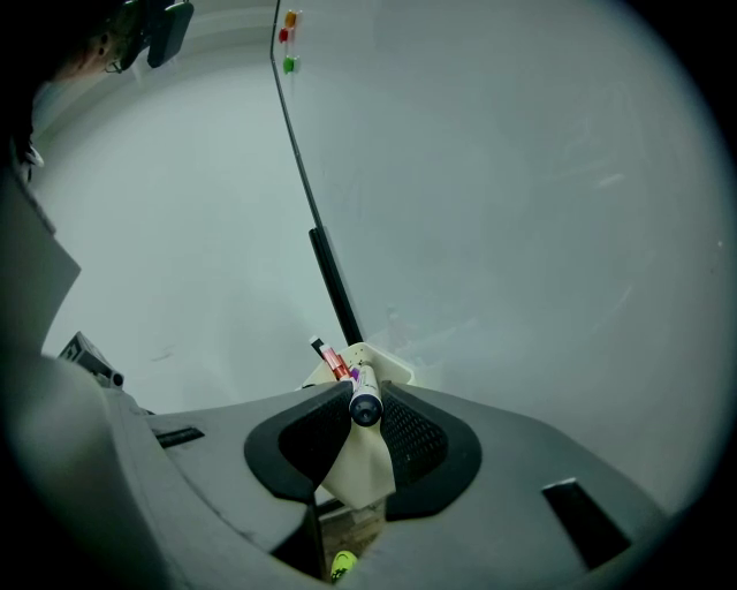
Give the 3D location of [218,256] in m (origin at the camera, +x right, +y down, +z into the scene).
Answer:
(-0.249, -0.060, 0.231)

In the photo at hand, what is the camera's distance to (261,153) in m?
0.214

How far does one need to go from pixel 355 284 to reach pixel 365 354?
0.093 metres

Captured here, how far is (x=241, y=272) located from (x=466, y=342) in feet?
0.972

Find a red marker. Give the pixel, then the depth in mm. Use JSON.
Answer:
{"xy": [335, 361], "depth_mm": 180}

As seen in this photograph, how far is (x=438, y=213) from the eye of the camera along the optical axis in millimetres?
58

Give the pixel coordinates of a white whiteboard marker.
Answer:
(365, 402)

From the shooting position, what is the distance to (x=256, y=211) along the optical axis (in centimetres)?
22.7

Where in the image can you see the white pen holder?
[359, 467]

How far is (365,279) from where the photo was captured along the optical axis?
0.462 ft

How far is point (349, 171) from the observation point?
10.2 centimetres

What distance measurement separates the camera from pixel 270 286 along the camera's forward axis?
23.5 cm

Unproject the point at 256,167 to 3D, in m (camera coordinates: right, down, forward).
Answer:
(-0.185, -0.205, 0.218)

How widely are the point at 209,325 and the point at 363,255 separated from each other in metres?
0.313

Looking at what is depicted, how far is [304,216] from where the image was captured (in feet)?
0.745

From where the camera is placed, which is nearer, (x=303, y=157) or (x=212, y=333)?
(x=303, y=157)

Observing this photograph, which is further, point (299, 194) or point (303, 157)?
point (299, 194)

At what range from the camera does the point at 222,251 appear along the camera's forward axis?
9.09 inches

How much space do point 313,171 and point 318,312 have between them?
0.183 metres

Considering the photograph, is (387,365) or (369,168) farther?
(387,365)
